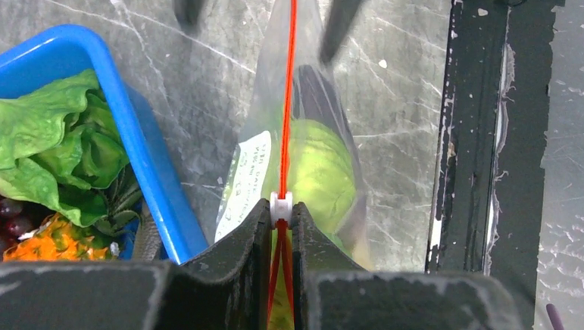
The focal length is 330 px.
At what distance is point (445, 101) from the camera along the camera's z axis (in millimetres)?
380

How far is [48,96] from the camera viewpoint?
0.962 ft

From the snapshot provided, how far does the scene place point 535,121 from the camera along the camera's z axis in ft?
1.187

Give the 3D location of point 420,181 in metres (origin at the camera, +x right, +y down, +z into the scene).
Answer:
(0.150, 0.019, 0.378)

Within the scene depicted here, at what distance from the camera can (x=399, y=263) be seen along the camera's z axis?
0.375 metres

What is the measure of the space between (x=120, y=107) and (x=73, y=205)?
0.104 m

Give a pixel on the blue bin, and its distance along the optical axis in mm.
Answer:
(140, 147), 290 mm

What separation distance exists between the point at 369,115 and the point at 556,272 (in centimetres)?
27.0

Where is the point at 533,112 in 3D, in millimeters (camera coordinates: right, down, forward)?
(274, -60, 363)

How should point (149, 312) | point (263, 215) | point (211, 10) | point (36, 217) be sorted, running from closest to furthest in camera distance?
point (149, 312), point (263, 215), point (36, 217), point (211, 10)

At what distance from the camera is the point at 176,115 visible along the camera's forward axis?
0.420 meters

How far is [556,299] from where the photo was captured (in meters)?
0.349

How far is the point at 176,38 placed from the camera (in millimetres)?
426

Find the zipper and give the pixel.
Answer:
(288,91)

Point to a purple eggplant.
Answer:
(314, 91)

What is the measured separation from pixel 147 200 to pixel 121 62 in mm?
245

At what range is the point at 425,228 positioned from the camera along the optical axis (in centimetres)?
37.4

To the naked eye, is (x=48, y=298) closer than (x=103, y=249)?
Yes

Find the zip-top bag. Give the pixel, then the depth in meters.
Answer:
(248, 169), 0.174 meters

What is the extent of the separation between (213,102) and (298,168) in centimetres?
27.1

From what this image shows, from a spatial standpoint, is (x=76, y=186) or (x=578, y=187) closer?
(x=76, y=186)

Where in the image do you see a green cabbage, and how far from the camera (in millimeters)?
(318, 169), 186 millimeters
